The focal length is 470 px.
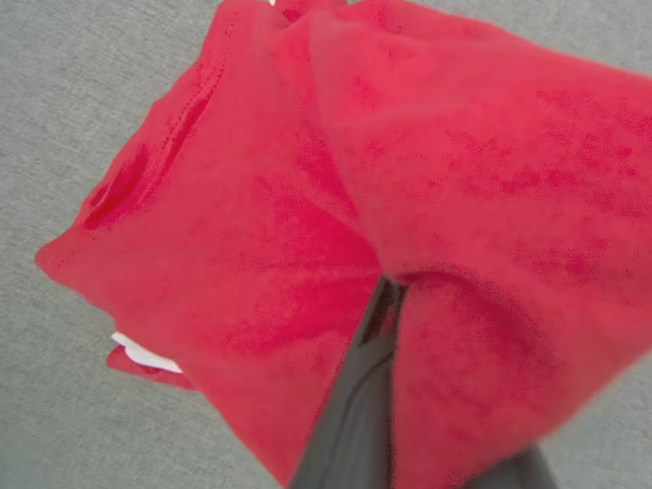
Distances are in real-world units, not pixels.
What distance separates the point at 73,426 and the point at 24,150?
131mm

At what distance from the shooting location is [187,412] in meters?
0.23

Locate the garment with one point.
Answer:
[416, 197]

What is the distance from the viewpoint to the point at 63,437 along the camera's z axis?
239mm

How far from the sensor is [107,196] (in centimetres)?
21.5

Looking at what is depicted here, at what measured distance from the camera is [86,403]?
0.24 meters

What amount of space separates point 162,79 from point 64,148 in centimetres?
5.5

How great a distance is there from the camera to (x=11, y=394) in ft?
0.79

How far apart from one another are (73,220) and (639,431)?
301mm

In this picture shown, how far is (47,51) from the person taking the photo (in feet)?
0.79

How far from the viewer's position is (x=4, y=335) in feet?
0.79

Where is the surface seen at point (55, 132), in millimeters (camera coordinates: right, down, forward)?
(-124, -52, 238)

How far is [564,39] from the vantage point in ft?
0.77

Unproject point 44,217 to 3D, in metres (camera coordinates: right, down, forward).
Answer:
(-0.128, -0.013, 0.237)

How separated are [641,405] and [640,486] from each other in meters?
0.04
